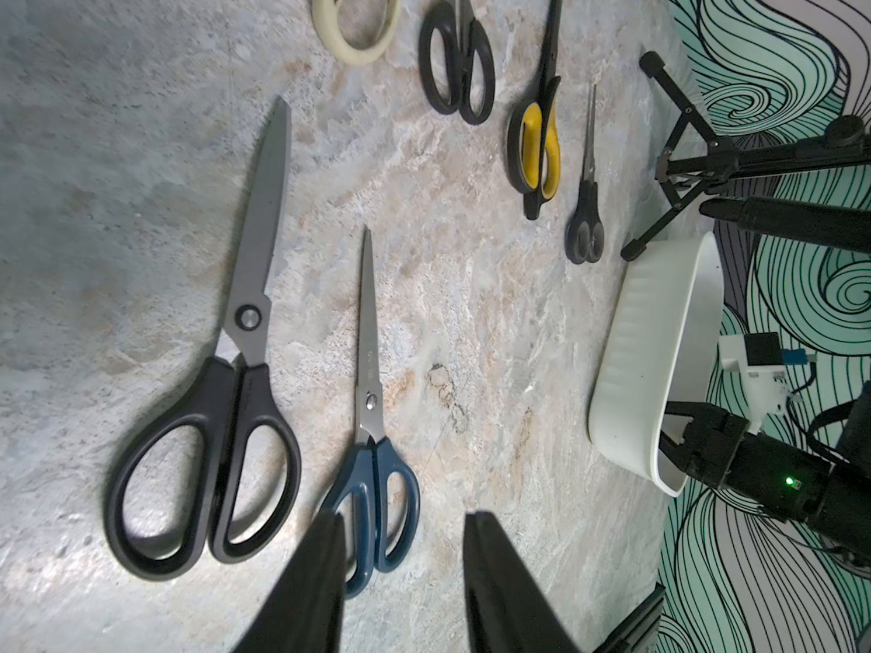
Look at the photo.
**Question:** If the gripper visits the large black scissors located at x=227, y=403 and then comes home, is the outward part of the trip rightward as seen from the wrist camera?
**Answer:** No.

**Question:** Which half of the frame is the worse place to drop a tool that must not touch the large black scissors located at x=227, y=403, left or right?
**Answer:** Left.

